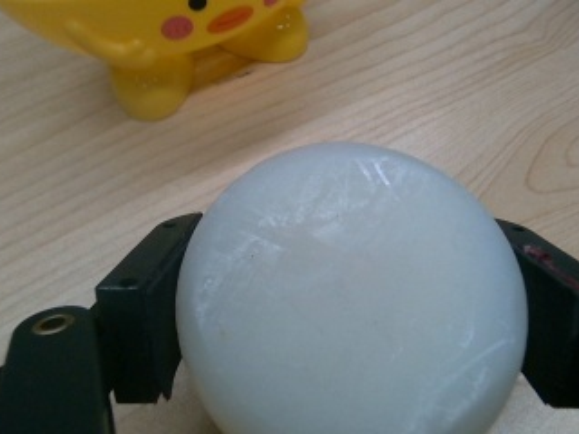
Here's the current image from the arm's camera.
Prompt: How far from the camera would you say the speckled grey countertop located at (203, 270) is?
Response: The camera can't see the speckled grey countertop from here.

